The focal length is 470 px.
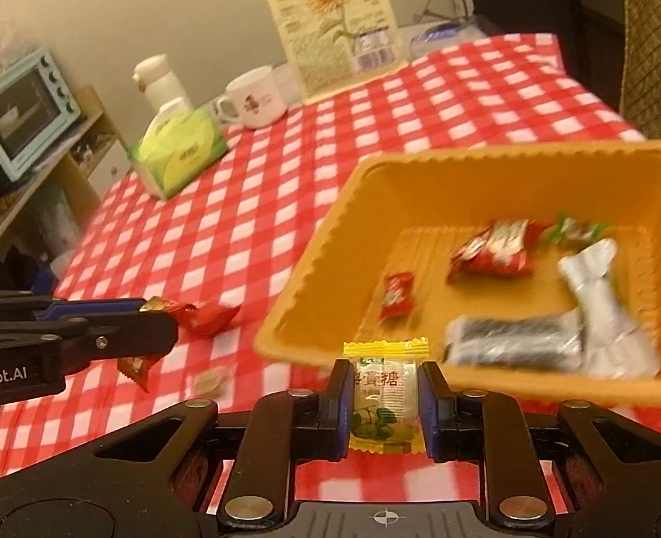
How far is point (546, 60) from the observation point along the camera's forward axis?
0.613 metres

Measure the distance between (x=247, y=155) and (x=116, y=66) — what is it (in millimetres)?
1035

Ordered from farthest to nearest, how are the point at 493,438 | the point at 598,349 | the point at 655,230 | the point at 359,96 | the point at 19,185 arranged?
1. the point at 19,185
2. the point at 359,96
3. the point at 655,230
4. the point at 598,349
5. the point at 493,438

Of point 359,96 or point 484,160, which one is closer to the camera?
point 484,160

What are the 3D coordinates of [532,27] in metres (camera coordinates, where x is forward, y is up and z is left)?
(0.980, 0.607, -0.491)

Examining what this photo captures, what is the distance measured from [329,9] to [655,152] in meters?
0.594

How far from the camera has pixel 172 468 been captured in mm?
67

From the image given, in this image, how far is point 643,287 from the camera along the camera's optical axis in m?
0.275

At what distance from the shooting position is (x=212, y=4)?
4.095ft

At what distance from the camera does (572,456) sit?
2.80 inches

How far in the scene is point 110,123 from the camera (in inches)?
58.04

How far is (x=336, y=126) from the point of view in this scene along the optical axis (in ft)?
2.095

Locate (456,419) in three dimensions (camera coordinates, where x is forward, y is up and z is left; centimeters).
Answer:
(9.4, -3.2, -2.6)

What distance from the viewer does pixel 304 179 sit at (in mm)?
553

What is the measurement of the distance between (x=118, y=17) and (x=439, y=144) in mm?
1286

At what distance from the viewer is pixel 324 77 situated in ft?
2.414

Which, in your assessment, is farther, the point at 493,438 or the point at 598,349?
the point at 598,349

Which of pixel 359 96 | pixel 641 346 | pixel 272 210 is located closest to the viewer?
pixel 641 346

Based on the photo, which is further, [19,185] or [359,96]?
[19,185]

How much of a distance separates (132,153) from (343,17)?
0.407 m

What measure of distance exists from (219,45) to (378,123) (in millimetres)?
991

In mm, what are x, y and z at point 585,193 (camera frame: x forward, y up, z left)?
(321, 59, -196)

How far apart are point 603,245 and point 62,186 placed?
144.7 cm
